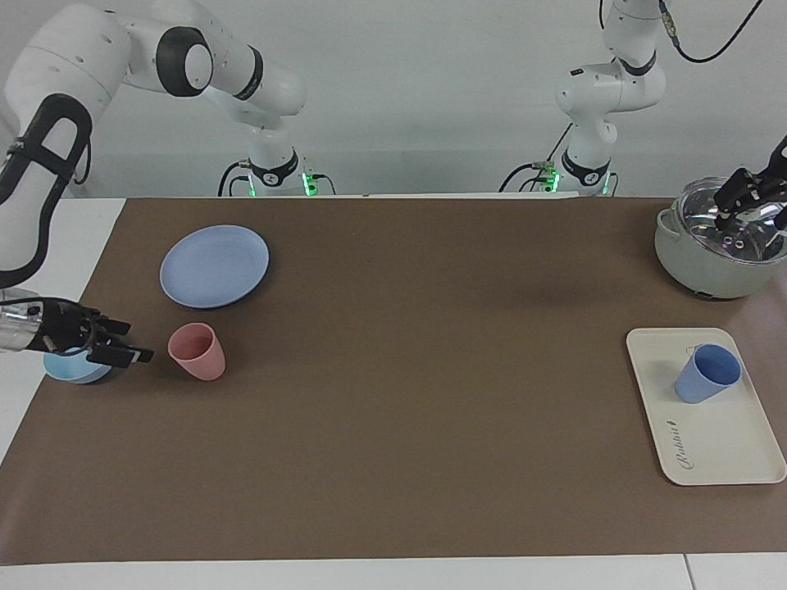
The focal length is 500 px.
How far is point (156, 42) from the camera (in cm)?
76.2
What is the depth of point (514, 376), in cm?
96.8
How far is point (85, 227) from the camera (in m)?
1.17
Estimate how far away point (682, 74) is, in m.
1.69
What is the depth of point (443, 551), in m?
0.79
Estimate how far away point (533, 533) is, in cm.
80.6
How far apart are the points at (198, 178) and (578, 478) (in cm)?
175.9
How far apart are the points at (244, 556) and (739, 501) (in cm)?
80.7
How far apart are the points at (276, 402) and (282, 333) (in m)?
0.15
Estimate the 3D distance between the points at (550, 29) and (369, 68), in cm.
57.8
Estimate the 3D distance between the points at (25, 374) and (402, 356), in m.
0.71
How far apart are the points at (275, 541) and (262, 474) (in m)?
0.11
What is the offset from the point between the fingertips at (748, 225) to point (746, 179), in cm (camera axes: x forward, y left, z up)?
-9.2, 5.9, 4.7
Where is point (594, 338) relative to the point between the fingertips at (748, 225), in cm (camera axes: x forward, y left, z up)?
28.5, 13.3, -18.8
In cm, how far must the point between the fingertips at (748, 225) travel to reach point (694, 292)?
36.9
